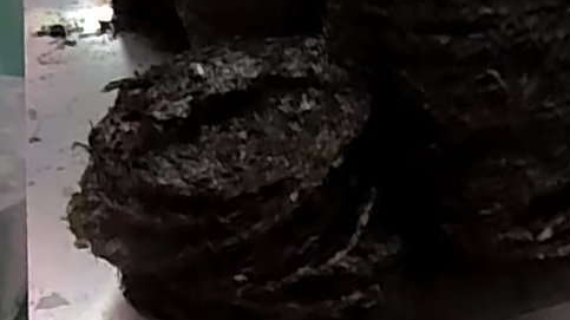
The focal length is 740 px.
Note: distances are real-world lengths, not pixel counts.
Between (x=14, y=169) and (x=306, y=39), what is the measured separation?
39.40 inches

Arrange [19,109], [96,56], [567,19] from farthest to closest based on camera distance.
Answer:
[19,109]
[96,56]
[567,19]

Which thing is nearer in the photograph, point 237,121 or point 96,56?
point 237,121

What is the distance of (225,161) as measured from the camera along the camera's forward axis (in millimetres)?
479

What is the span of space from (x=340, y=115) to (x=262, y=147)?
0.190 ft

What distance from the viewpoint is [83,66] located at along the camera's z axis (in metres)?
0.96

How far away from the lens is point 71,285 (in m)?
0.63

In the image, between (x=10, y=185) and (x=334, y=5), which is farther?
(x=10, y=185)

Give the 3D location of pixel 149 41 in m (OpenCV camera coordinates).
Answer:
(-0.171, -0.149, 0.925)

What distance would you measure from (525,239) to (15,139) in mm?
1056

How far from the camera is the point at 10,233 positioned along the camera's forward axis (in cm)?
150.2

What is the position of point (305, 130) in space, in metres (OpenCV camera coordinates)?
(0.013, -0.020, 0.490)

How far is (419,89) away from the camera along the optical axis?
512 millimetres

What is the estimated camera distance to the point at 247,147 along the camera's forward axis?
19.21 inches

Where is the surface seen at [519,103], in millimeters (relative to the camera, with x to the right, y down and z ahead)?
(160, -39, 511)

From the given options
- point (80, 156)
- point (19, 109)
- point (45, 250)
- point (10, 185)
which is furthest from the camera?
point (10, 185)

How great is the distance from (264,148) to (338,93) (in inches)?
3.04

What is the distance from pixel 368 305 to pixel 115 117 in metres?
0.24

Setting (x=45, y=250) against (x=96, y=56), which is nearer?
(x=45, y=250)

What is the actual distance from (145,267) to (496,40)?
0.28 metres

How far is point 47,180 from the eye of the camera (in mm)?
756

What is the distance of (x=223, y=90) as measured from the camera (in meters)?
0.52

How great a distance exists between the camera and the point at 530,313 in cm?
55.8
